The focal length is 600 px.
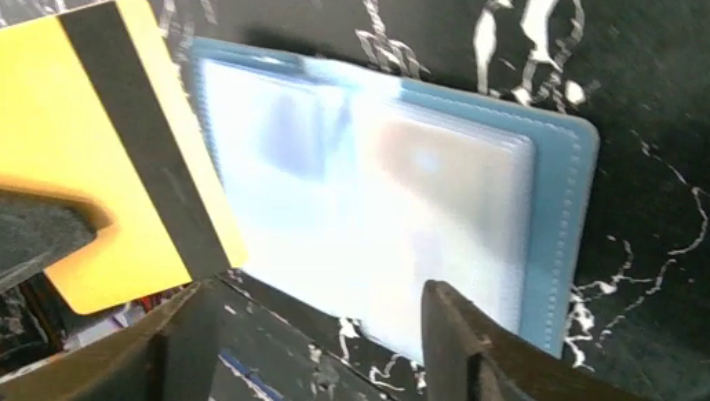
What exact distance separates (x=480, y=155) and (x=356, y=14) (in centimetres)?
6.0

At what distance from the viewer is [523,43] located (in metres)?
0.146

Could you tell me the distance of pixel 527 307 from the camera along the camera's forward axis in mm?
168

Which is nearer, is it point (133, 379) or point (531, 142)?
point (133, 379)

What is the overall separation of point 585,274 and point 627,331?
0.71 inches

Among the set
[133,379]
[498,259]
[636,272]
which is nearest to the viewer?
[133,379]

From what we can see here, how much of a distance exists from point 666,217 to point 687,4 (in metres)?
0.046

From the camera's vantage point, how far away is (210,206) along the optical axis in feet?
0.529

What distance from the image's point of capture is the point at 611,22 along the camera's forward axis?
0.129 m

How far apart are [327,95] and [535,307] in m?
0.091

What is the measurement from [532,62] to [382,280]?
9.3 cm

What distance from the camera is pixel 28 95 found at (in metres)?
0.132

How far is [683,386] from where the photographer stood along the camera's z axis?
0.150m

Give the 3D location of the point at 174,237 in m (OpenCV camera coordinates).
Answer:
(-0.050, 0.010, 0.163)

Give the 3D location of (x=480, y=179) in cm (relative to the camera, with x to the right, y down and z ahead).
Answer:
(3.4, -0.5, 16.1)

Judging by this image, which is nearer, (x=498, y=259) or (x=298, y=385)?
(x=498, y=259)

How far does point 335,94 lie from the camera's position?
0.625 ft

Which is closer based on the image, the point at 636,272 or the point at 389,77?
the point at 636,272

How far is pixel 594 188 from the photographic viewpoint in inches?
5.78

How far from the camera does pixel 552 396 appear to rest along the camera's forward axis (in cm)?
7.3

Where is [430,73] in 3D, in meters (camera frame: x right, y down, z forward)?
(0.021, -0.036, 0.170)

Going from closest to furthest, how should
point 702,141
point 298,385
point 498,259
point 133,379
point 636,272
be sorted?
point 133,379 < point 702,141 < point 636,272 < point 498,259 < point 298,385
